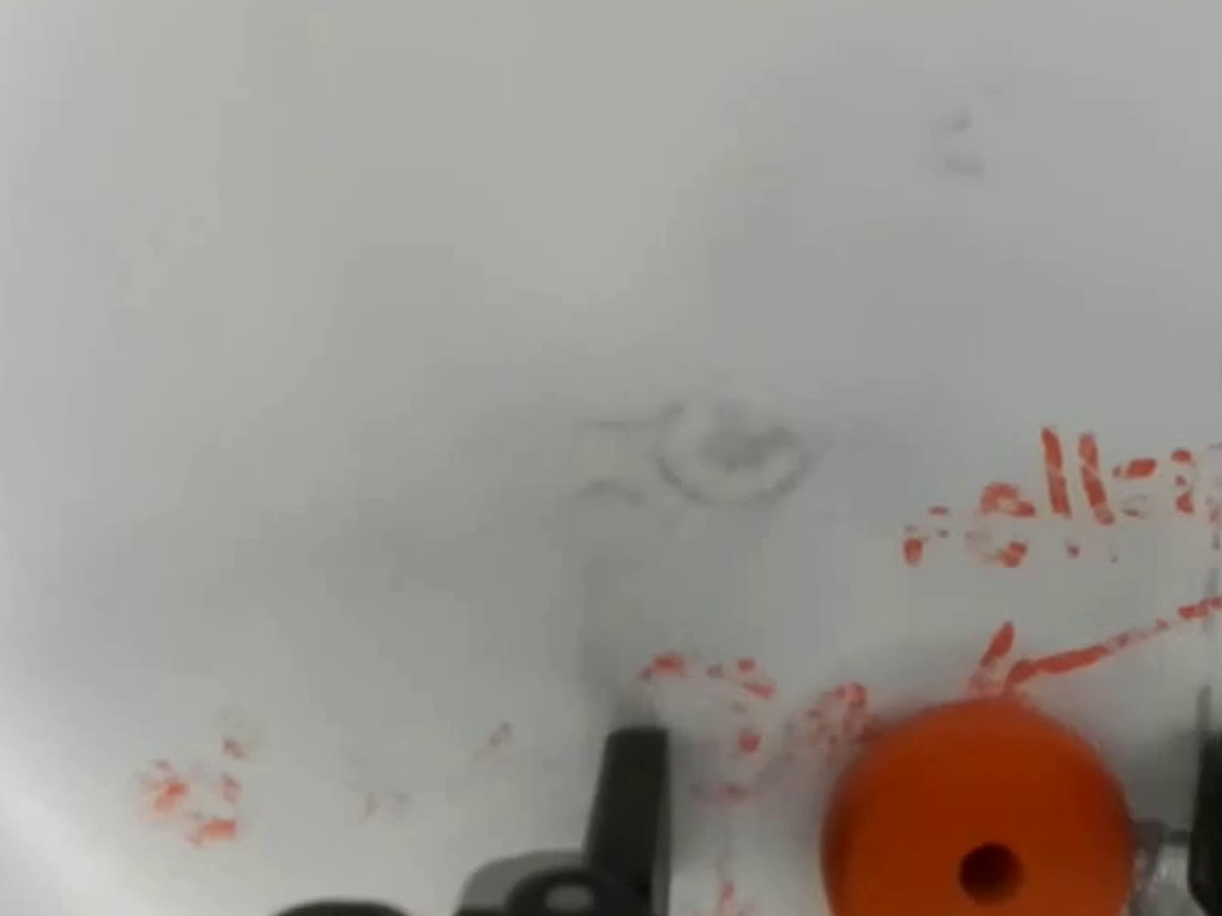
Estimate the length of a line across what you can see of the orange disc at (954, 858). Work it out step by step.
Real span ≈ 3.6 cm
Endpoints: (827, 888), (1127, 819)
Span in the image = √((1127 - 827)² + (888 - 819)²) = 308 px
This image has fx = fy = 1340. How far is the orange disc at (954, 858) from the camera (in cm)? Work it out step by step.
Depth = focal length × real span / span in the image = 1340 × 3.6 / 308 = 15.7 cm
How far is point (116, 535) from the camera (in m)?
0.15
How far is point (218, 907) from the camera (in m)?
0.17
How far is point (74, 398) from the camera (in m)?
0.15
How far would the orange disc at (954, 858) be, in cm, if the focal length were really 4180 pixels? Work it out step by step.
Depth = focal length × real span / span in the image = 4180 × 3.6 / 308 = 48.9 cm
